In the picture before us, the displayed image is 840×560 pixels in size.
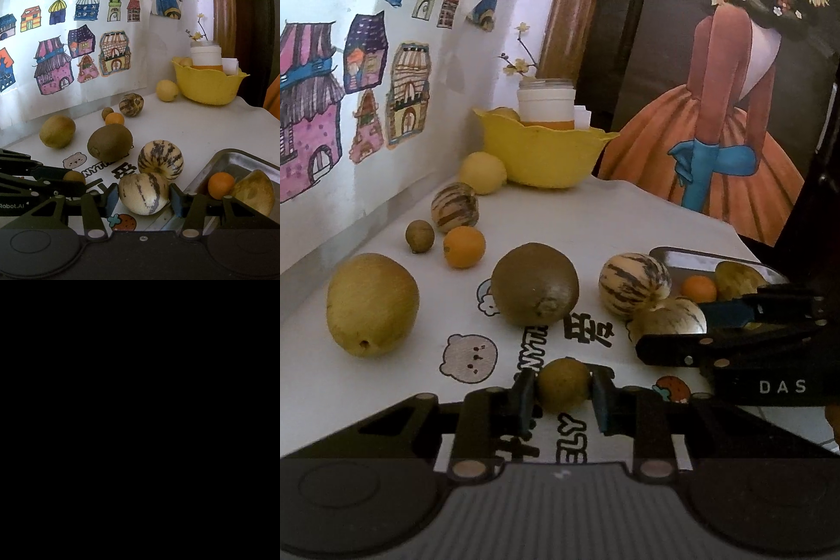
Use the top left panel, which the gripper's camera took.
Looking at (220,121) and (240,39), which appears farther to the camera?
(240,39)

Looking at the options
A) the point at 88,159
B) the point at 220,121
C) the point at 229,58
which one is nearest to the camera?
the point at 88,159

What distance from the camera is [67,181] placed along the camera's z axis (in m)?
0.151

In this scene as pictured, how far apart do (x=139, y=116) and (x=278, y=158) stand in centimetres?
29.6

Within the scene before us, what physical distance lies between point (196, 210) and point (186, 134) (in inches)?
8.75

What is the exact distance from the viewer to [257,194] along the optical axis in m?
0.111

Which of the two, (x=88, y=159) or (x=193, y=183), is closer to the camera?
(x=193, y=183)

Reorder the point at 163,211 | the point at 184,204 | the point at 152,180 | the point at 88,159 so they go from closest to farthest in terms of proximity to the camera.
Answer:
the point at 184,204, the point at 152,180, the point at 163,211, the point at 88,159

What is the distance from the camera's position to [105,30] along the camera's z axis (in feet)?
0.935

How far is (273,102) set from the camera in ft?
1.589

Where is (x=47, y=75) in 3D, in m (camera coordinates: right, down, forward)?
(-0.178, -0.127, 0.257)

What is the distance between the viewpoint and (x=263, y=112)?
36.2 cm

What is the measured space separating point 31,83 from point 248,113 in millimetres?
505

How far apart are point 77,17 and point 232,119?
15.56 inches

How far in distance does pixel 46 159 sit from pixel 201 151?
0.825 ft

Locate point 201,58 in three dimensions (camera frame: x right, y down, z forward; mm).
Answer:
(147, -201, 337)

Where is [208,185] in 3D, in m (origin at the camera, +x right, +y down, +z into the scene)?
(0.080, 0.052, 0.171)

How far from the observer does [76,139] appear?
0.909 feet

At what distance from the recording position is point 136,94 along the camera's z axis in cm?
32.6

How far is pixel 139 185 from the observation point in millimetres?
126

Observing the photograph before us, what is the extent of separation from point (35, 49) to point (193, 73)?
0.329 meters

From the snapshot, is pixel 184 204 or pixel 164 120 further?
pixel 164 120

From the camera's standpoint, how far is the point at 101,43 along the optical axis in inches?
11.58
